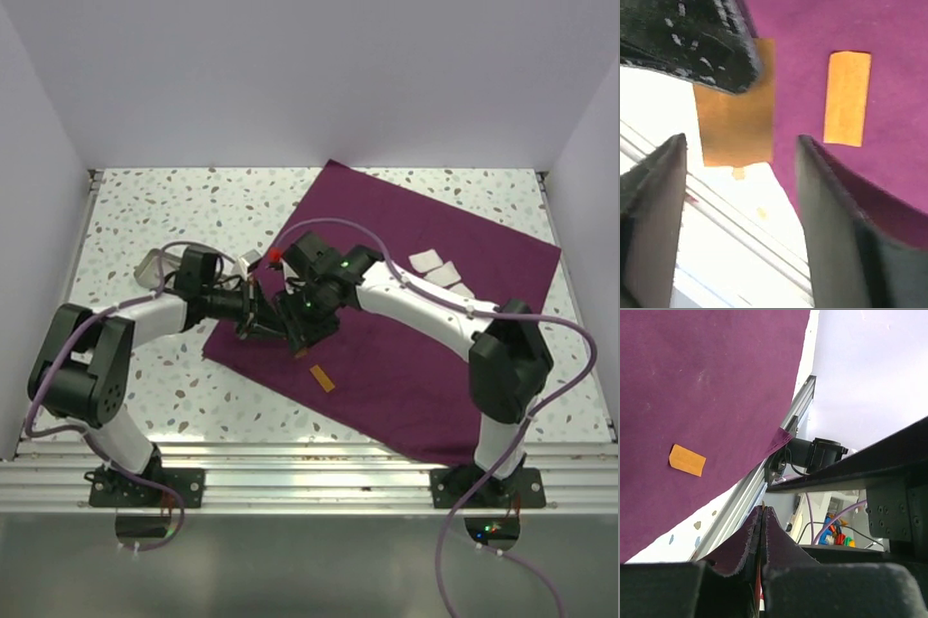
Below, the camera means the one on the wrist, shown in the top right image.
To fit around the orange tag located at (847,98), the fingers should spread 2.2 cm.
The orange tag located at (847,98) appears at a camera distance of 24.0 cm.
